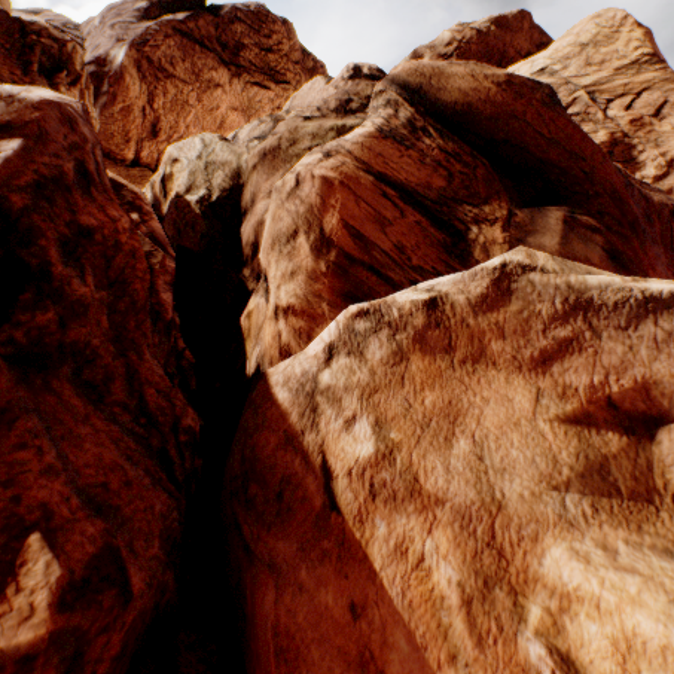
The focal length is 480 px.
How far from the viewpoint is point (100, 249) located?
5680mm

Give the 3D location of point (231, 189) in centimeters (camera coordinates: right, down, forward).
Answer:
(-286, -407, 1281)

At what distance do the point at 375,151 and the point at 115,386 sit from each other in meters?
6.67

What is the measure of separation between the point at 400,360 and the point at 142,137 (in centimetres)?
2975

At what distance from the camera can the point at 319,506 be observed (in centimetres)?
490

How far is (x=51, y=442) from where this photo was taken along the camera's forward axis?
13.3 ft

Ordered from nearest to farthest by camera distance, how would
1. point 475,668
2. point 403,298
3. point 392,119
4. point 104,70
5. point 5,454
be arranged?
point 5,454 → point 475,668 → point 403,298 → point 392,119 → point 104,70

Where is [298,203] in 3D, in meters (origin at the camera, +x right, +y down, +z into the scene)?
(-0.68, -2.43, 8.39)

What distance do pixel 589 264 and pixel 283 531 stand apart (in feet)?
24.2

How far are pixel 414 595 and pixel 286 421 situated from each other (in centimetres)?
202

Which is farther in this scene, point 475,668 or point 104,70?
point 104,70

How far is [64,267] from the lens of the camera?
4973 millimetres

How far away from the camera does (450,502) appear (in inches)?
177

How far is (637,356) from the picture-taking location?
4.24 metres

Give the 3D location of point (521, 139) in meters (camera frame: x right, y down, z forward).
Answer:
(4.17, -4.47, 10.05)

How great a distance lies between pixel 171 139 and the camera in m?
29.6

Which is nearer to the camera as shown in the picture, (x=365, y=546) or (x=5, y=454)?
(x=5, y=454)

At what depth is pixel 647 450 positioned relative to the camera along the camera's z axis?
4.28 metres

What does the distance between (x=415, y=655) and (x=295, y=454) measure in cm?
200

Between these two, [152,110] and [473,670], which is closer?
[473,670]

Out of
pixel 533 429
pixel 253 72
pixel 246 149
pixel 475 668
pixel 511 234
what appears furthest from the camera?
pixel 253 72

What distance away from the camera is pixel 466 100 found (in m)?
10.4

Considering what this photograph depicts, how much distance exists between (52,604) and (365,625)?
8.31ft
